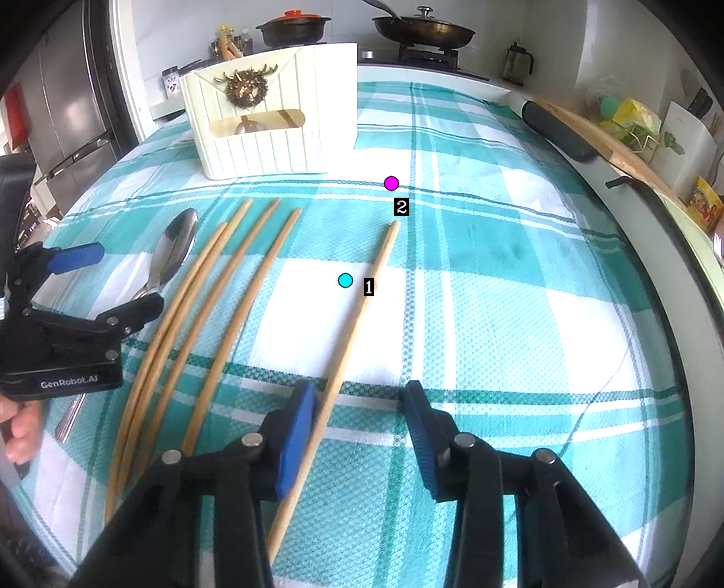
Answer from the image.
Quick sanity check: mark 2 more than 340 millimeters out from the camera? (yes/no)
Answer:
no
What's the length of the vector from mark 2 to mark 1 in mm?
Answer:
116
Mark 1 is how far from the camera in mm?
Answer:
162
